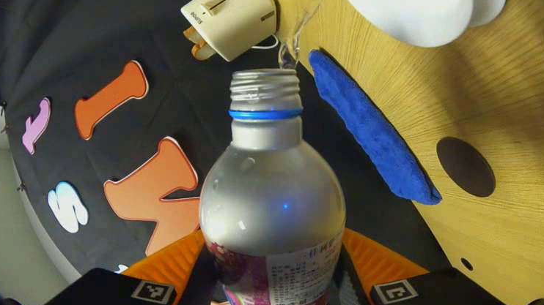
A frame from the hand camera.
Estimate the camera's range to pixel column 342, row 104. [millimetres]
roughly 411 mm
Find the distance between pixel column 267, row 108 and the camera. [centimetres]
roughly 8.3 cm
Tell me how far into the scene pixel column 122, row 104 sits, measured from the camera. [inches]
roughly 22.6 in
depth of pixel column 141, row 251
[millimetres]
roughly 536 mm
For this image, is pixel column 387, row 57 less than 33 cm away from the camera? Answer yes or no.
yes
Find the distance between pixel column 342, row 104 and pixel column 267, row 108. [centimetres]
roughly 36.3 cm
